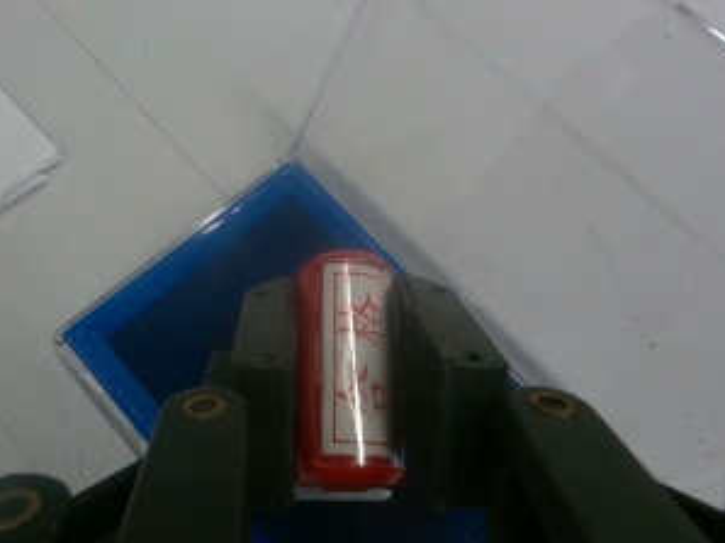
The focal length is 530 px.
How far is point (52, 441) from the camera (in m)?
0.143
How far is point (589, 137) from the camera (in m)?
0.189
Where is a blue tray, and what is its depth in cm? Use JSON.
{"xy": [142, 342], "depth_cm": 13.8}
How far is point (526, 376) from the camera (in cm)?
16.0
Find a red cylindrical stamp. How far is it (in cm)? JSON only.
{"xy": [344, 283], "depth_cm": 10.1}
